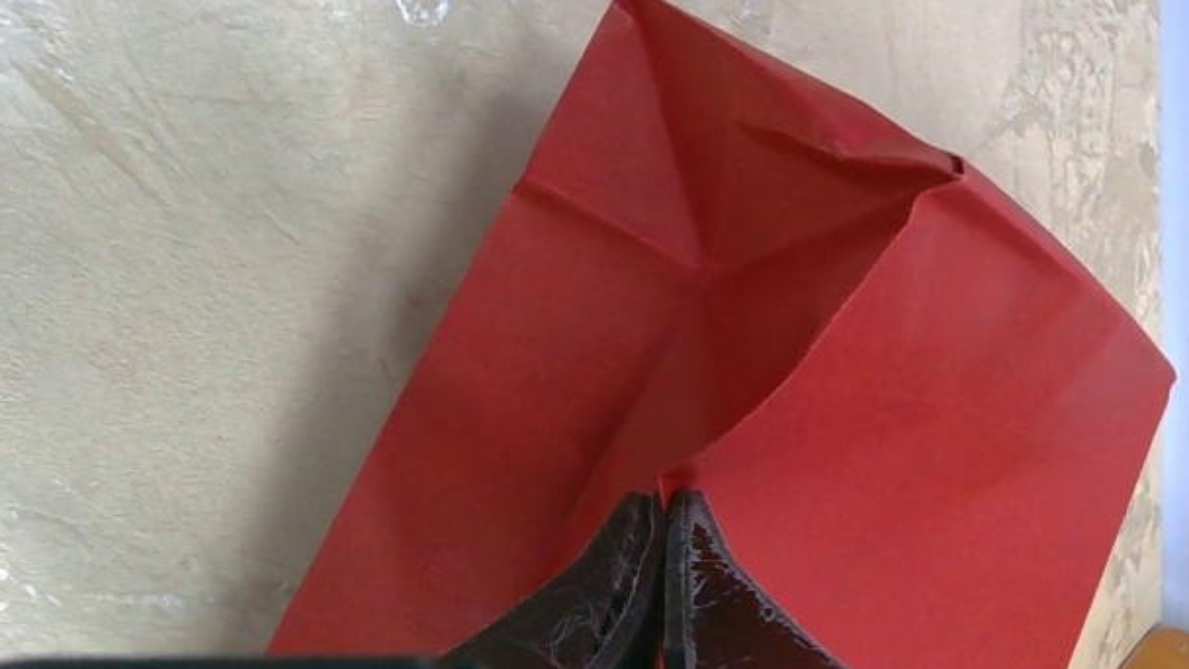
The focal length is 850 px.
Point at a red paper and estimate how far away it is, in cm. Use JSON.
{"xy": [769, 319], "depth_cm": 19.1}
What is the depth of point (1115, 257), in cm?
41.0
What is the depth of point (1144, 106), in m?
0.393
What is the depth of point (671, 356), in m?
0.210
